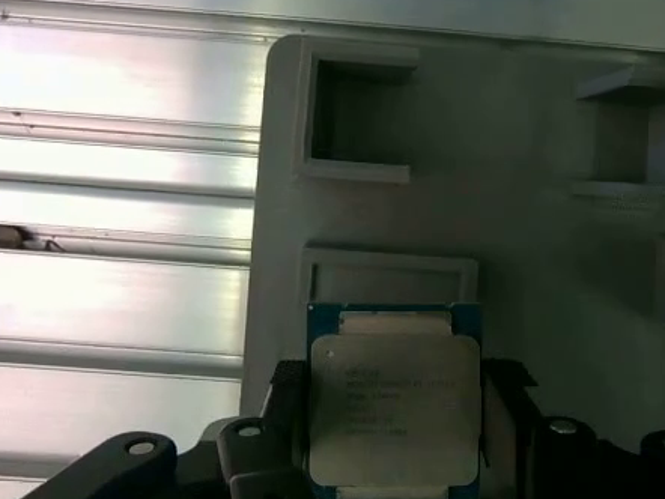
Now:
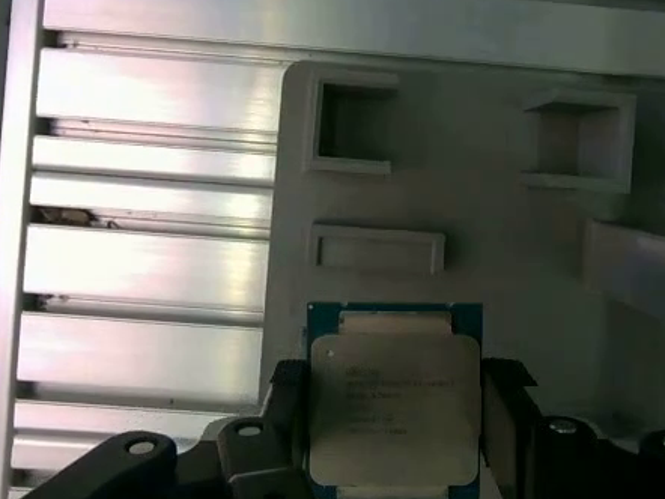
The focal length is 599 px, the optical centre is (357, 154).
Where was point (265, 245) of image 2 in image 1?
[245, 272]
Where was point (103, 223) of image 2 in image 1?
[39, 243]
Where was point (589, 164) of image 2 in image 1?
[663, 168]
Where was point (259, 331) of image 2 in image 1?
[237, 382]
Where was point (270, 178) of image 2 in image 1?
[250, 186]
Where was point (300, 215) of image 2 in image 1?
[290, 234]
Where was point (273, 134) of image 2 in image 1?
[254, 130]
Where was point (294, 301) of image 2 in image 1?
[280, 344]
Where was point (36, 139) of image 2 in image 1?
out of view
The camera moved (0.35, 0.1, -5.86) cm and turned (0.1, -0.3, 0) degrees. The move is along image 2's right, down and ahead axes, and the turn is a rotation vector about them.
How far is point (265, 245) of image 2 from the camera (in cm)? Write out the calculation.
Match in image 1: (245, 272)
Lens distortion: small
Without the rotation = (245, 272) rotated by (-0.1, 0.3, 0) degrees = (248, 273)
Shift in y = 273 - 245 = 28 px
Pixels from centre = 273 - 154 = 119 px
Depth = (focal length * move down - pixels from centre * move ahead) / shift = (599 * 0.1 - 119 * (-5.86)) / 28 = (59.9 - (-697.34)) / 28 = 757.24 / 28 = 27.0 cm
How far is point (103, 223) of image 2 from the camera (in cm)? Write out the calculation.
Match in image 1: (39, 243)
Lens distortion: small
Without the rotation = (39, 243) rotated by (-0.1, 0.3, 0) degrees = (43, 244)
Shift in x = 43 - 103 = -60 px
Pixels from centre = 43 - 357 = -314 px
Depth = (focal length * move right - pixels from centre * move ahead) / shift = (599 * 0.35 - (-314) * (-5.86)) / (-60) = (209.65 - 1840.04) / (-60) = -1630.39 / (-60) = 27.2 cm
